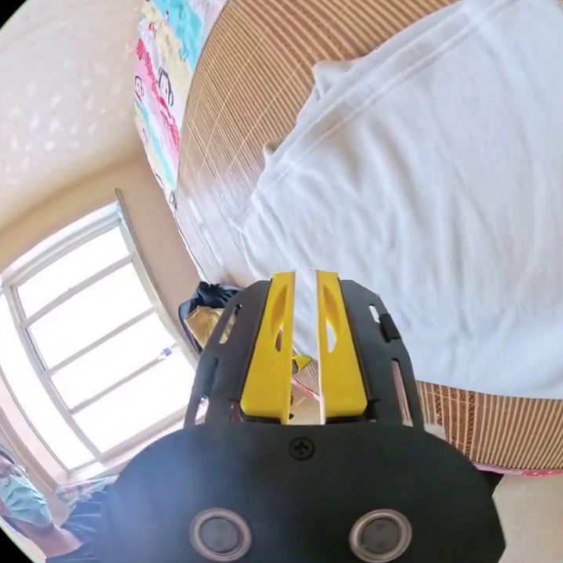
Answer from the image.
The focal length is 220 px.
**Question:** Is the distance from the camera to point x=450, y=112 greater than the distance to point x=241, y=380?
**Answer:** yes

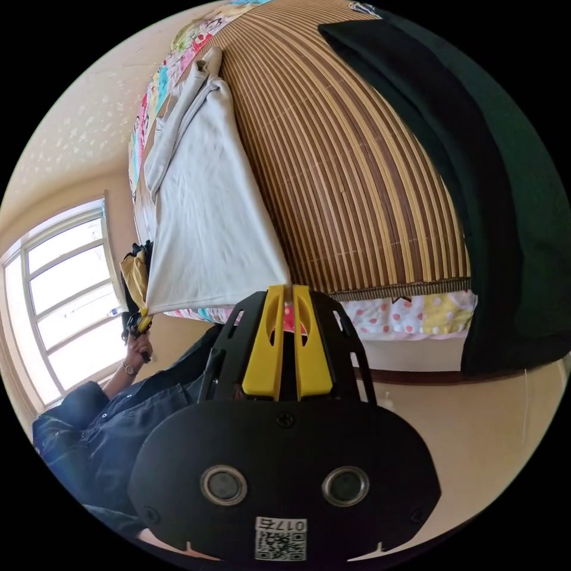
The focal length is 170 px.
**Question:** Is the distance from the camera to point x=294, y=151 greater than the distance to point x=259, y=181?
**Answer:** no

